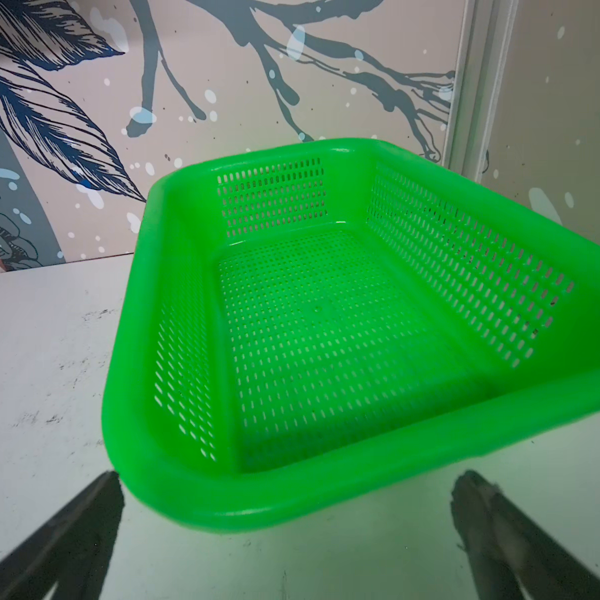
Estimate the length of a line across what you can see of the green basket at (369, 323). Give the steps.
True size ≈ 26.1 cm
Opposite edges: (106, 387), (570, 231)
Apparent size = √((570 - 106)² + (387 - 231)²) = 490 px
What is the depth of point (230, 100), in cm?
41.6
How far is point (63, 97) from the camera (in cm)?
40.0
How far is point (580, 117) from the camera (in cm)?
29.2
